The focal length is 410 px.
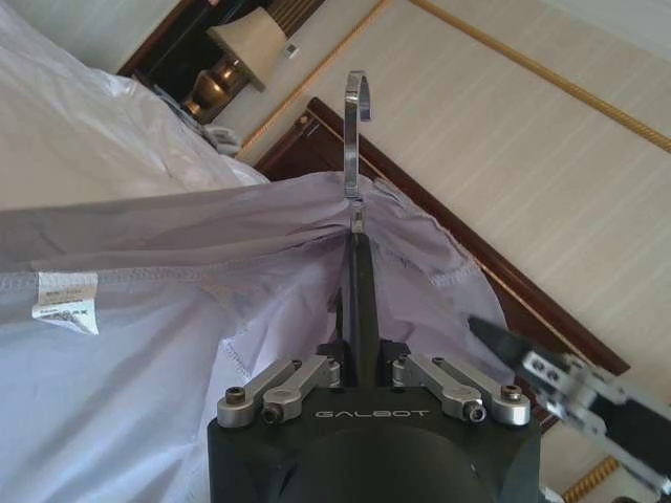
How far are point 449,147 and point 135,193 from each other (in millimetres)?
1610

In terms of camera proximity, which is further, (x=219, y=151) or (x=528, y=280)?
(x=219, y=151)

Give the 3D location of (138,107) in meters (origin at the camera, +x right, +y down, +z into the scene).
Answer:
(-0.680, -0.513, 1.404)

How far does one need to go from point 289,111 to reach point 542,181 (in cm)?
147.4

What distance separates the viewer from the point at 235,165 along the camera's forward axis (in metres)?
1.89

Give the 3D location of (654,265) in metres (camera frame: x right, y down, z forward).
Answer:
(1.234, 0.034, 1.592)

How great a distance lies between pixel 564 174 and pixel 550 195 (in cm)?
11.0

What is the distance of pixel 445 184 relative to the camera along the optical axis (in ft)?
6.55

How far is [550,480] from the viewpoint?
1.53m

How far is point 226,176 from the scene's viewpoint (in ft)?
4.84

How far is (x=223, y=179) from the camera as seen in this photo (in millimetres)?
1386

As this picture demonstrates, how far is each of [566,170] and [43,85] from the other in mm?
1883

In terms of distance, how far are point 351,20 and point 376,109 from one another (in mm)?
704

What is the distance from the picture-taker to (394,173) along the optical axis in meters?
2.04

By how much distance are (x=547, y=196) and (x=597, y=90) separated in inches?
21.36

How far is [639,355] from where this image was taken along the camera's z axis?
153.6cm

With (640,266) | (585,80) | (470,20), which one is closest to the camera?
(640,266)

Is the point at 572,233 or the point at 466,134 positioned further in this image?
the point at 466,134

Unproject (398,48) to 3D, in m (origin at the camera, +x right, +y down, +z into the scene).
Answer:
(0.345, -1.171, 2.306)

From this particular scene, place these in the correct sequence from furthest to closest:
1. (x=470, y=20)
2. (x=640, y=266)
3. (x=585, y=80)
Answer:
1. (x=470, y=20)
2. (x=585, y=80)
3. (x=640, y=266)

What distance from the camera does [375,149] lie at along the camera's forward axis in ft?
6.95

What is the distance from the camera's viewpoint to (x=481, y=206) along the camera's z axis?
1.90m

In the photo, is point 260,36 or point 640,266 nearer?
point 640,266
